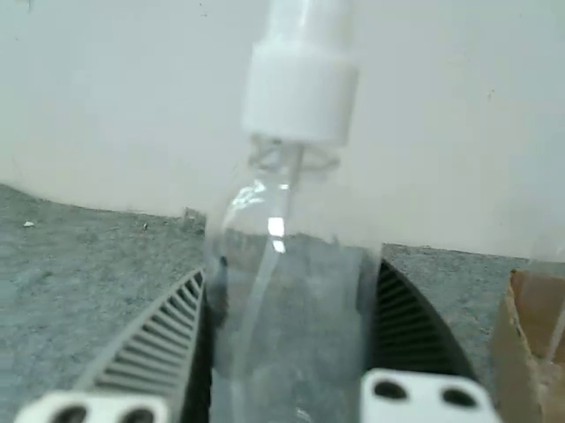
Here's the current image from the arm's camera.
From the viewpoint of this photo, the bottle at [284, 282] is 4.0in away.
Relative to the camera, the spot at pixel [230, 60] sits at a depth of 16.9in.
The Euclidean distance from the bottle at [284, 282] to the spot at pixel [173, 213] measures 18.1in.
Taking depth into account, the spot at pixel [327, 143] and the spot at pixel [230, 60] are 14.8in apart.
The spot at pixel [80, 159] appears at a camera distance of 21.4in.
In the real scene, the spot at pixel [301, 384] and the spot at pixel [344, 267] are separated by 1.3in, point to point.
